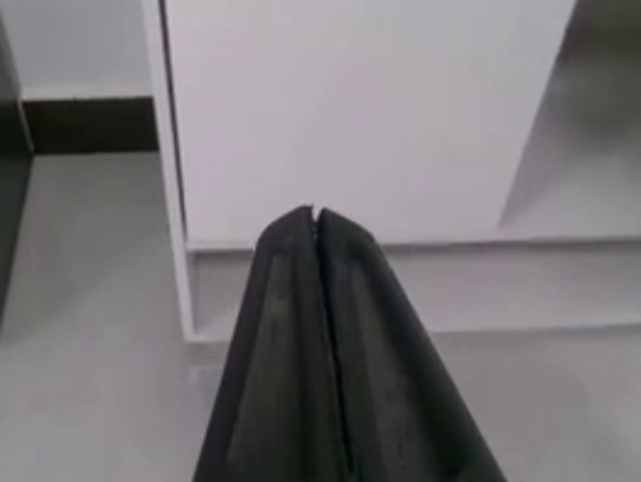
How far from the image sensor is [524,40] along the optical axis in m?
0.510

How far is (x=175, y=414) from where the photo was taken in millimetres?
674

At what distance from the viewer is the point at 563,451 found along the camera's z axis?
682 millimetres

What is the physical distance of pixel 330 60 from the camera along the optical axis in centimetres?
50.3

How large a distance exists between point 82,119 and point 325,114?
0.401m

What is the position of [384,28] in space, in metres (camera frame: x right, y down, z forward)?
(0.037, -0.127, 0.491)

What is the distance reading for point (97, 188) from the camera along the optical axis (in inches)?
33.32

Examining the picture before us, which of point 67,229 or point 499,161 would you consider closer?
point 499,161

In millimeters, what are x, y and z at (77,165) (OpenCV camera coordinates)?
(-268, -82, 866)

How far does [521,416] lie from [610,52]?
1.162 feet

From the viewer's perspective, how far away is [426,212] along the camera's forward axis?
61.6 centimetres

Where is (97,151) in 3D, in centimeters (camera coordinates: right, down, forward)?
(-24.7, -9.8, 87.1)

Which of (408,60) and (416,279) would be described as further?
(416,279)

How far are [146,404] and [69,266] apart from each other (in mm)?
178

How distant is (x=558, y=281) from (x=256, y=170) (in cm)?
33.5

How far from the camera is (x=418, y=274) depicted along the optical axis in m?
0.743

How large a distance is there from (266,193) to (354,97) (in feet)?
0.333

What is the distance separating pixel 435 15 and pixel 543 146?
0.253 metres

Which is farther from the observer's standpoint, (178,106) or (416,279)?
(416,279)

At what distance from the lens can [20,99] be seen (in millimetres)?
815

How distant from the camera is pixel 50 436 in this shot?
0.653 m
